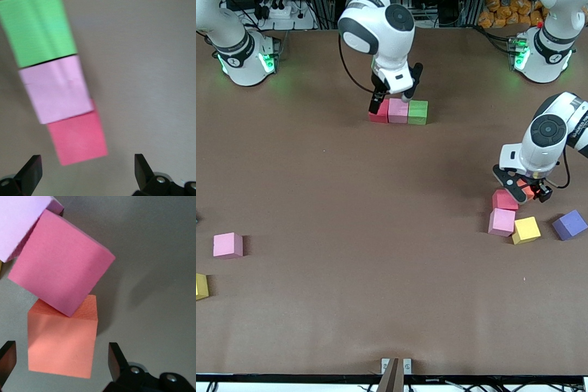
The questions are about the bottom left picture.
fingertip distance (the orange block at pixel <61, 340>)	0.9in
